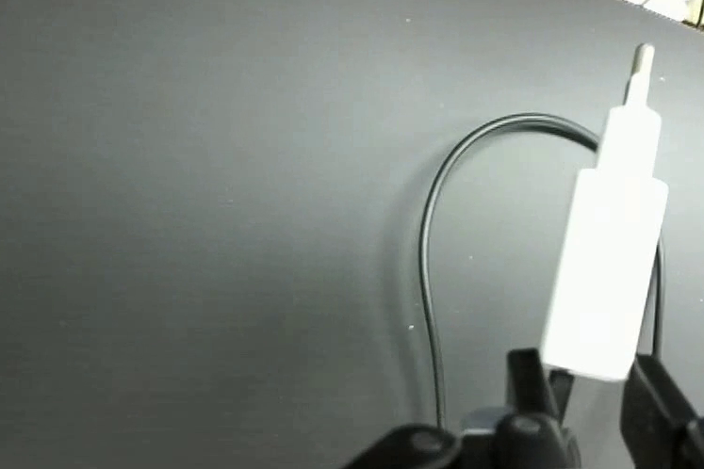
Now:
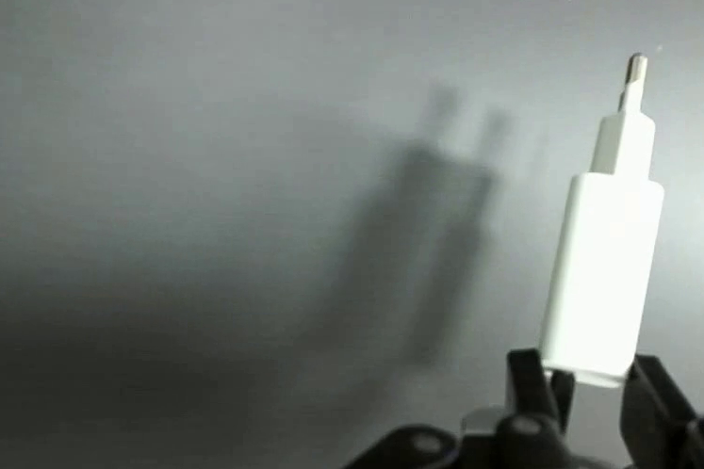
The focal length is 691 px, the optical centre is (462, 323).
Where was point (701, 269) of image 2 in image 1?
[389, 97]
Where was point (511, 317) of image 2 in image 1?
[227, 120]
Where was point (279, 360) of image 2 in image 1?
[68, 133]
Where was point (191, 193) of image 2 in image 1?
[14, 33]
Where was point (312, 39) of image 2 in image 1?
out of view
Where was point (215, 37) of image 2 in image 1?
out of view
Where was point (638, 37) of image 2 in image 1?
out of view
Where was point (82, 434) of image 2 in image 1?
out of view
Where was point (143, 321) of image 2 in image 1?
out of view
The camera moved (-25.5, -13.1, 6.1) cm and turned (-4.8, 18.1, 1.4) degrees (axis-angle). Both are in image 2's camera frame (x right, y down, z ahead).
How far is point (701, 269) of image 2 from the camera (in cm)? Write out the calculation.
Same point in image 1: (389, 97)
Lens distortion: small
Corrected for the turn = (389, 97) rotated by (4.8, -18.1, -1.4) degrees = (138, 11)
Shift in x = 138 − 701 = -563 px
Pixels from centre = 138 − 462 = -324 px
Depth = (focal length × move right − pixels from centre × move ahead) ÷ shift = (691 × (-25.5) − (-324) × 6.1) ÷ (-563) = (-17620.5 − (-1976.4)) ÷ (-563) = -15644.1 ÷ (-563) = 27.8 cm
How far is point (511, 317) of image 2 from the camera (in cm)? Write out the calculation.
Same point in image 1: (227, 120)
Lens distortion: small
Corrected for the turn = (227, 120) rotated by (4.8, -18.1, -1.4) degrees = (-78, 20)
Shift in x = -78 − 511 = -589 px
Pixels from centre = -78 − 462 = -540 px
Depth = (focal length × move right − pixels from centre × move ahead) ÷ shift = (691 × (-25.5) − (-540) × 6.1) ÷ (-589) = (-17620.5 − (-3294)) ÷ (-589) = -14326.5 ÷ (-589) = 24.3 cm
